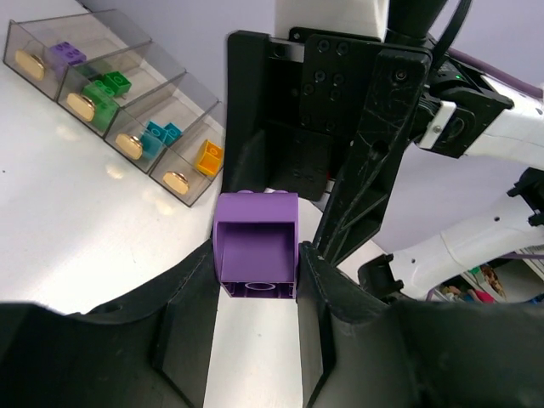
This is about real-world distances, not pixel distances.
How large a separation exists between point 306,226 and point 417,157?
0.919ft

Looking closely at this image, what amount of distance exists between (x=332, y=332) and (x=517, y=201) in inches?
17.77

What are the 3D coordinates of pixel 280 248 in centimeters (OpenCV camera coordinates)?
(0.5, 1.5, 12.7)

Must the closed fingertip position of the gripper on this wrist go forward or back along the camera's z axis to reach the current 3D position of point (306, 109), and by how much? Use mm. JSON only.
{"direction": "forward", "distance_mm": 31}

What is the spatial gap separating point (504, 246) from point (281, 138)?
1.211 ft

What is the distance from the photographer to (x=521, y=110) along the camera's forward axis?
0.263 meters

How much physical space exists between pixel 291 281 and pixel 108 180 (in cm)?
39.3

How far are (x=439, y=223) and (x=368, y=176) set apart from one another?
0.722m

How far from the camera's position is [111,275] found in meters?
0.372

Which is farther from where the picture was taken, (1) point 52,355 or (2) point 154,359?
(2) point 154,359

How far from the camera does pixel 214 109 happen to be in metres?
0.698

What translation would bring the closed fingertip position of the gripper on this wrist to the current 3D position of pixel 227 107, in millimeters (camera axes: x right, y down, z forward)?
(-16, -70, 25)

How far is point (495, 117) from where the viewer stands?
25.8cm

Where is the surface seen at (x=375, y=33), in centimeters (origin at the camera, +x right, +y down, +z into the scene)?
(5.2, -8.5, 16.0)

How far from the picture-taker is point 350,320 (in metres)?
0.061

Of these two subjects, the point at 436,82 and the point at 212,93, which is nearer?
the point at 436,82

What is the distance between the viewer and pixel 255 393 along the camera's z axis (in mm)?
405

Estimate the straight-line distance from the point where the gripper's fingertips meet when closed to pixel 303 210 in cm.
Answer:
57.7

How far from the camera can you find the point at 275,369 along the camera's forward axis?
44.5cm

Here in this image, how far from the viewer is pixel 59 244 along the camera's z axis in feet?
1.163

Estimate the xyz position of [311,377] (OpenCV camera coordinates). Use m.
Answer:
(0.012, 0.046, 0.091)

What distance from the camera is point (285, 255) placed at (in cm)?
12.6

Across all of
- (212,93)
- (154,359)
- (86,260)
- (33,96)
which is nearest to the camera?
(154,359)

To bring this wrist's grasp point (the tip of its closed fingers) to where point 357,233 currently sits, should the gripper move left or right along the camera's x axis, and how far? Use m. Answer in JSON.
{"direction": "right", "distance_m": 0.056}

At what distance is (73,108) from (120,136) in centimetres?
7.0

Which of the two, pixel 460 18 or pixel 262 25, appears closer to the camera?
pixel 460 18

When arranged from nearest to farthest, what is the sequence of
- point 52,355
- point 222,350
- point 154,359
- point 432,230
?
point 52,355
point 154,359
point 222,350
point 432,230
